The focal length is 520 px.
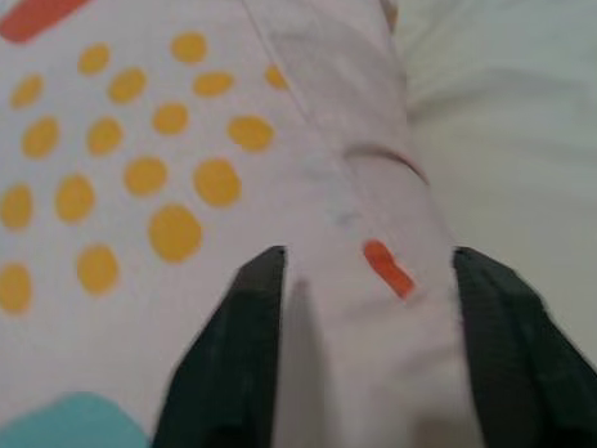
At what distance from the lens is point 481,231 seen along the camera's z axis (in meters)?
0.25

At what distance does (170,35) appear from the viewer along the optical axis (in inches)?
7.58

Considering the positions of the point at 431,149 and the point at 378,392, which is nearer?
the point at 378,392

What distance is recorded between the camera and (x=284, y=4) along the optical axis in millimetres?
211

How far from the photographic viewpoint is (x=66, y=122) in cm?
17.6

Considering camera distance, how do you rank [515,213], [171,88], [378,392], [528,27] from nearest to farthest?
[378,392] → [171,88] → [515,213] → [528,27]

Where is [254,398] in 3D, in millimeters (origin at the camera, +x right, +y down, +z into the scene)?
(-6, 25, 75)

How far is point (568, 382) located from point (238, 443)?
47 mm

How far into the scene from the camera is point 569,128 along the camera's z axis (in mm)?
255

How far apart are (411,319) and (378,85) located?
11.5 centimetres

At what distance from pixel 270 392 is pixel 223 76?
0.12 meters

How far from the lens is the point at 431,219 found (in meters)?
0.18

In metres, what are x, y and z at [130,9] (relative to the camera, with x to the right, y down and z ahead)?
(-0.067, -0.085, 0.205)

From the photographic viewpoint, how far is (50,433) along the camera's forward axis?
140mm

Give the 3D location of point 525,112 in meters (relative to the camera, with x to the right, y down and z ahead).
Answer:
(0.123, -0.061, 0.273)

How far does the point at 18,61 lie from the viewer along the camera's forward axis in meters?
0.20

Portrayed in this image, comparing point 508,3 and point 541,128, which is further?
point 508,3

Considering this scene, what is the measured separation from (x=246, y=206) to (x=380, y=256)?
0.04 meters

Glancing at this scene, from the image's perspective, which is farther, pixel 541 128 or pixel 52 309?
pixel 541 128

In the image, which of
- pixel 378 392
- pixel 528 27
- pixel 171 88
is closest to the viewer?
pixel 378 392

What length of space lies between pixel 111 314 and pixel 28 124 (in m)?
0.08

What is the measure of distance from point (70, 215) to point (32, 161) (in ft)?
0.10

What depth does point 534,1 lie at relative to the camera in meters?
0.31
